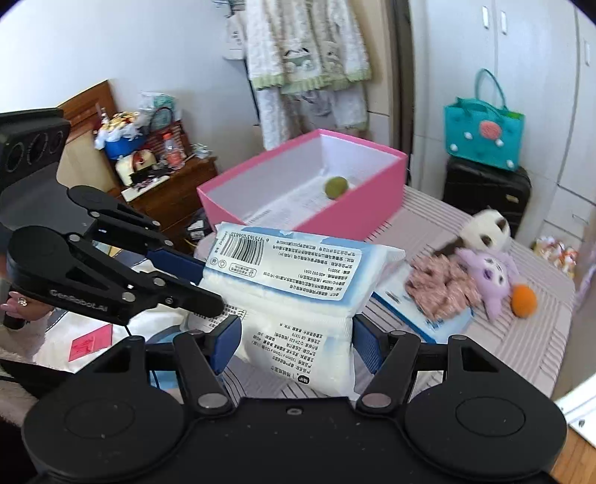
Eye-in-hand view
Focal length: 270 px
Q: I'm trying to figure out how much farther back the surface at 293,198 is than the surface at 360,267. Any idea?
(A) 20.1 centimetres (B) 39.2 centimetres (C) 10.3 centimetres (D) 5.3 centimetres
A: B
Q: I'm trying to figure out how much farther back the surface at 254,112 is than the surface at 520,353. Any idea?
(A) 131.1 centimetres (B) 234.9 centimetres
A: A
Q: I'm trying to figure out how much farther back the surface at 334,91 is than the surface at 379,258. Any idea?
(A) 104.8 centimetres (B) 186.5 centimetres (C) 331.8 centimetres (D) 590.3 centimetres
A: A
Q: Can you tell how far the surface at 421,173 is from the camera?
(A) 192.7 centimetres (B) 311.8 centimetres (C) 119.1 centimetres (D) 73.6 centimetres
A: C
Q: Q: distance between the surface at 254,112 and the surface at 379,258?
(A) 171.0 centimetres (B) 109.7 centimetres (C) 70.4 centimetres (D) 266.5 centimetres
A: A
